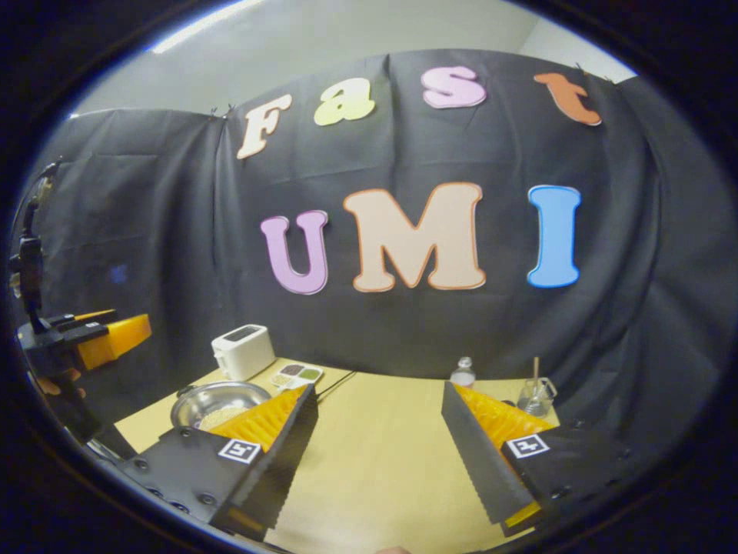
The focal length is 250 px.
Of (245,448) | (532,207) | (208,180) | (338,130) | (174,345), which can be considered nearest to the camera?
(245,448)

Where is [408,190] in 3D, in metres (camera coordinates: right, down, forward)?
(0.112, -0.282, 0.661)

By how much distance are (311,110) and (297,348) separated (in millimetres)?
1027

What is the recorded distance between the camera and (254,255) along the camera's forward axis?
87.9 centimetres

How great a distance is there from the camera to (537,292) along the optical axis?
58.2 cm

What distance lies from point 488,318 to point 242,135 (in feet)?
4.228

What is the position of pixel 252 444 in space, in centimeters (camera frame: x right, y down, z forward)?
(-4.7, 7.3, 6.6)

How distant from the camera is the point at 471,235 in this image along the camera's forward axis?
2.047 feet

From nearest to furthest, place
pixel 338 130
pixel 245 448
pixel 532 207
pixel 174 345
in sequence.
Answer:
1. pixel 245 448
2. pixel 532 207
3. pixel 338 130
4. pixel 174 345

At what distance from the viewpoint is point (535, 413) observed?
1.366 feet

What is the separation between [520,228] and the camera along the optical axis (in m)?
0.573

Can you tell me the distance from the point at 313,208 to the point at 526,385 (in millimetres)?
869

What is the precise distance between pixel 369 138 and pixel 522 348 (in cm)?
87.7

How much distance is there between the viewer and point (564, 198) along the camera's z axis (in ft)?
1.650

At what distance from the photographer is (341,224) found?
0.737m

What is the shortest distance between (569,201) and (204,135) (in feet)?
5.321

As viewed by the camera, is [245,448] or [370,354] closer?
[245,448]

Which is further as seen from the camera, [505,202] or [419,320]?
[419,320]

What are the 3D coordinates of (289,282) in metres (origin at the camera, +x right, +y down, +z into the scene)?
(-0.281, 0.019, 0.838)

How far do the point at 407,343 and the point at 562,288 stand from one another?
1.697 ft

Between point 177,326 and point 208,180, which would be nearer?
point 177,326

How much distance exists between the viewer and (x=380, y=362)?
0.785m

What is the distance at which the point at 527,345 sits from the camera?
0.611m
